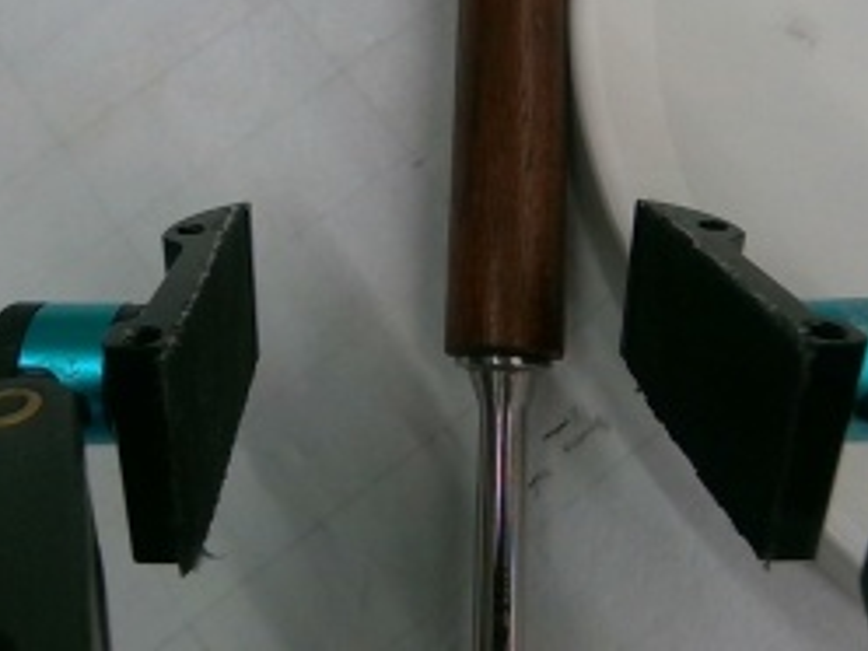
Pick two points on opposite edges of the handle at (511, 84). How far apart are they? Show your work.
Actual span ≈ 1.6 cm
Edges: (458, 83), (563, 86)
Span in pixels = √((563 - 458)² + (86 - 83)²) = 105 px
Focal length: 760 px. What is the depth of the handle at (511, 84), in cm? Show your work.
Depth = focal length · actual span / span in pixels = 760 · 1.6 / 105 = 11.6 cm
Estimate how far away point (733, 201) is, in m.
0.109
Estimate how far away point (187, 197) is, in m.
0.130
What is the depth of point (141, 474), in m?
0.068
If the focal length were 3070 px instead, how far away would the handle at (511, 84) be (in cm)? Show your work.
Depth = focal length · actual span / span in pixels = 3070 · 1.6 / 105 = 46.8 cm
